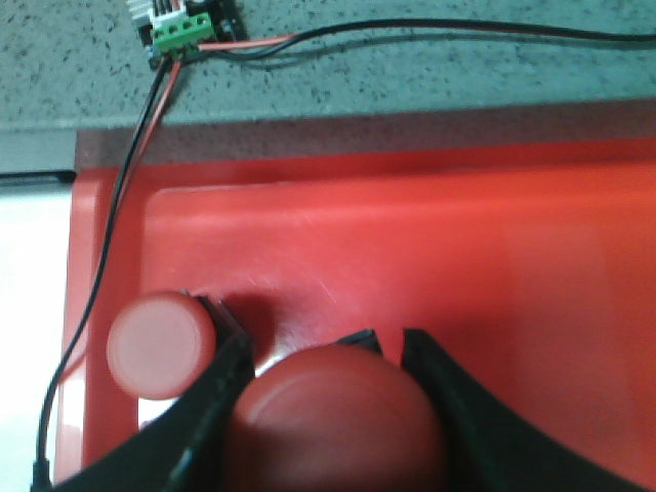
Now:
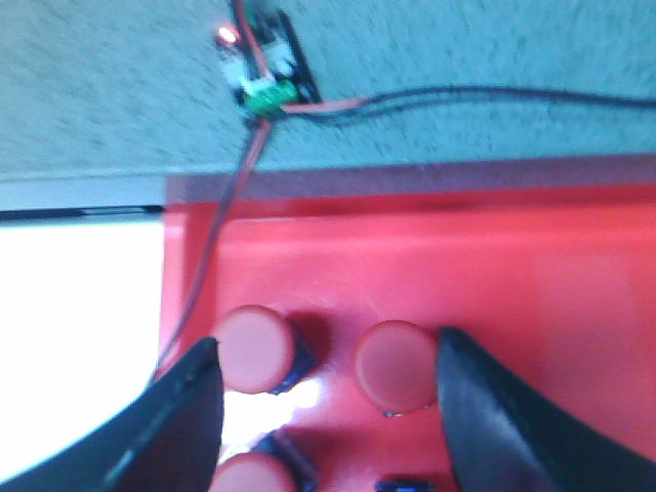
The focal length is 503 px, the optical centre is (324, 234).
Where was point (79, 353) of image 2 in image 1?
out of view
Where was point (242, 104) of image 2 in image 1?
[149, 42]
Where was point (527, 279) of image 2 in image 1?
[493, 252]
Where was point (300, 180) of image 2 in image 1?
[226, 138]
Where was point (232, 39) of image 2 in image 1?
out of view
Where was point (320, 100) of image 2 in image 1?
[245, 38]
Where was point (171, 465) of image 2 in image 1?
on the gripper
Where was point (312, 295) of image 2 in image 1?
[254, 275]
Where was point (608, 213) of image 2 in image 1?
[581, 178]
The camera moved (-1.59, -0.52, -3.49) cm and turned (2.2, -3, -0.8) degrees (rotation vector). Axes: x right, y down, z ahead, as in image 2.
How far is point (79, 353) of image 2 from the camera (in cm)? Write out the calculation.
Match in image 1: out of view, so can't triangulate
Depth by eye ≈ 30.2 cm
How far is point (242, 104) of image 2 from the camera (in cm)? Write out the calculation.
Match in image 1: (149, 42)
Lens distortion: small
Corrected for the turn = (149, 42) rotated by (-2.2, 3, 0.8) degrees = (183, 65)
Disparity in x = 183 − 242 = -59 px
Pixels from centre = 183 − 324 = -141 px
Depth = (focal length × move right − pixels from centre × move ahead) ÷ disparity = (503 × (-1.59) − (-141) × (-3.49)) ÷ (-59) = (-799.77 − 492.09) ÷ (-59) = -1291.86 ÷ (-59) = 21.9 cm
